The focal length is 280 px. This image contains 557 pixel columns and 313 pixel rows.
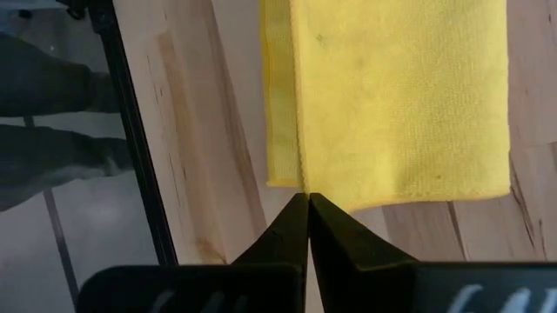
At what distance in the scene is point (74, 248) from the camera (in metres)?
1.32

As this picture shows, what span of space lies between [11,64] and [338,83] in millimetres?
740

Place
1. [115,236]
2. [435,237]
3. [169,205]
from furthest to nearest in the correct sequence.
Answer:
[115,236] > [169,205] > [435,237]

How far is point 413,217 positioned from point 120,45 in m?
0.28

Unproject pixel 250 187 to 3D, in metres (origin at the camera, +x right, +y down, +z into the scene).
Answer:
(-0.026, 0.023, 0.221)

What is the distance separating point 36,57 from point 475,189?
86.2 centimetres

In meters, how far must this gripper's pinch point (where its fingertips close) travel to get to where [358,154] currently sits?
0.07

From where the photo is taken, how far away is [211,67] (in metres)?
0.22

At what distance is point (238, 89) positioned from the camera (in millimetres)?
217

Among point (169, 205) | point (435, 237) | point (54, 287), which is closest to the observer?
point (435, 237)

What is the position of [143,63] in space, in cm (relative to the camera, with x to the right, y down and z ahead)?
(-12.1, -8.2, 24.2)

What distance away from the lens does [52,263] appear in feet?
4.47

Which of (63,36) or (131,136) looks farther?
(63,36)

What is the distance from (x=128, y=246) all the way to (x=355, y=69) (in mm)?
1358

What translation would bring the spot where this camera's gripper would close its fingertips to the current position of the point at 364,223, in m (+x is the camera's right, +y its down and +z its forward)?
(0.046, 0.028, 0.088)

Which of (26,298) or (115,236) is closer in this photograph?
(115,236)

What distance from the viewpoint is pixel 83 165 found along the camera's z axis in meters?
0.73

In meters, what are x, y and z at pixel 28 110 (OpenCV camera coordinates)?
(-0.593, -0.110, 0.648)

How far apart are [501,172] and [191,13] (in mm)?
243

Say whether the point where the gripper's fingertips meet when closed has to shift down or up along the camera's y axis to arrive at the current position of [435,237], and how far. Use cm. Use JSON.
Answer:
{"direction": "down", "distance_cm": 3.4}

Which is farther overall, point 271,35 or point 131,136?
point 131,136

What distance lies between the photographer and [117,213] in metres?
1.23

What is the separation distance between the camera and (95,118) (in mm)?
1109

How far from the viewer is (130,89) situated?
0.25 metres

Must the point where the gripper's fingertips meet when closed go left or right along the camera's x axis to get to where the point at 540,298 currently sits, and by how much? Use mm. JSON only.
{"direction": "right", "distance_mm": 23}

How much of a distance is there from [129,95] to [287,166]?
16.0cm

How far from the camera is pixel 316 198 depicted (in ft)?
0.32
